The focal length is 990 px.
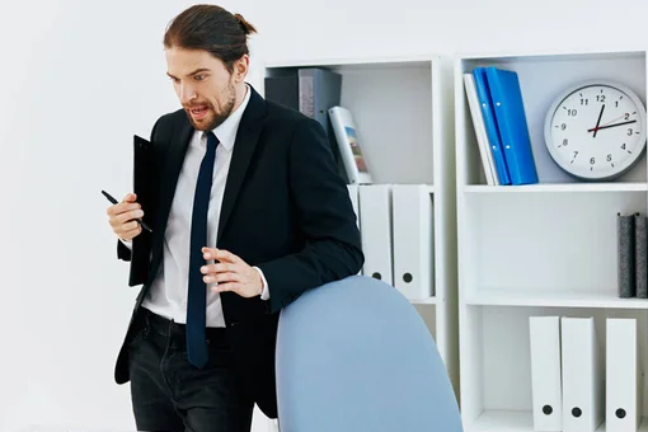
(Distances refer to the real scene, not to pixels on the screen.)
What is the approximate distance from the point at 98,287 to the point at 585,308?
6.10ft

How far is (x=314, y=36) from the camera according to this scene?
140 inches

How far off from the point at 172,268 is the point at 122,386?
1.70 m

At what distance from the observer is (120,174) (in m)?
3.88

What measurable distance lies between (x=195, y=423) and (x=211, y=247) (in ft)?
1.34

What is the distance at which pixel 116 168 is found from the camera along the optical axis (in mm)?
3884

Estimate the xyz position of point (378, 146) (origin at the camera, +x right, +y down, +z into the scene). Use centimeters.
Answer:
(19, -24, 347)

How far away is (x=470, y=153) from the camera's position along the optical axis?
3269 millimetres

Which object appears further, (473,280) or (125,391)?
(125,391)

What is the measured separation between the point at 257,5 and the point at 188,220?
1.48 meters

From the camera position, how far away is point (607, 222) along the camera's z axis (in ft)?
10.7

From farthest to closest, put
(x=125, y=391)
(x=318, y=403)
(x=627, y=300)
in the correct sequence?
(x=125, y=391)
(x=627, y=300)
(x=318, y=403)

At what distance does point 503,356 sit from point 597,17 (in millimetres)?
1182

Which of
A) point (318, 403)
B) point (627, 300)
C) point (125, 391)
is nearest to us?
point (318, 403)

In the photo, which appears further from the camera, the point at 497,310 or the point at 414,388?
the point at 497,310

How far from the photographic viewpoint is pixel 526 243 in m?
3.36

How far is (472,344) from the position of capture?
324 centimetres

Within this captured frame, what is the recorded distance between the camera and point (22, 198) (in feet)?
13.2

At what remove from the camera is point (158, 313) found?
2353 millimetres

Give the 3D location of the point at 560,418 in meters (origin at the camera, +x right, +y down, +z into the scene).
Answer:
(0.74, 0.63, 3.10)

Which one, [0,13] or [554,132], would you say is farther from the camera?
[0,13]

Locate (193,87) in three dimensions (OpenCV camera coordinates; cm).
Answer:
(-30, -30, 228)

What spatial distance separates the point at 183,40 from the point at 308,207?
0.47m
